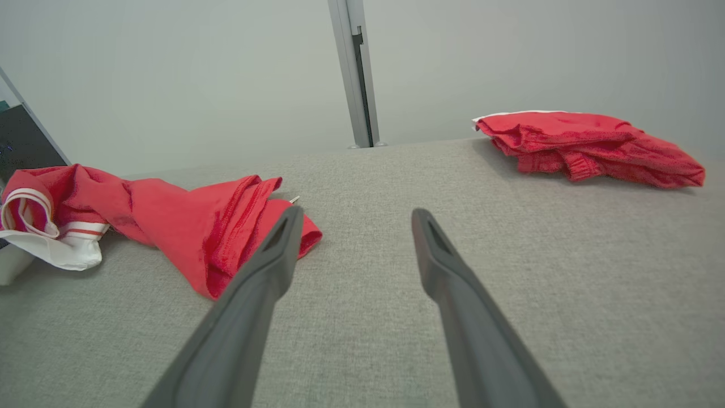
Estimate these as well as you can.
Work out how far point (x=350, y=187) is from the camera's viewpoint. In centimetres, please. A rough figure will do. About 30 centimetres.
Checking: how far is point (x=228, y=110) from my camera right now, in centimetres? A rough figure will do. About 69 centimetres.
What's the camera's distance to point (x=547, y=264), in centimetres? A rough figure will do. About 18 centimetres.
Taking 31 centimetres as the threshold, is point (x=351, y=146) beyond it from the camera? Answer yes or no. Yes.
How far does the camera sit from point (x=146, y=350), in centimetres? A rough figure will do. About 18 centimetres.
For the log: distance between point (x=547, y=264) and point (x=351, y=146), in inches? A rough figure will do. About 22 inches.
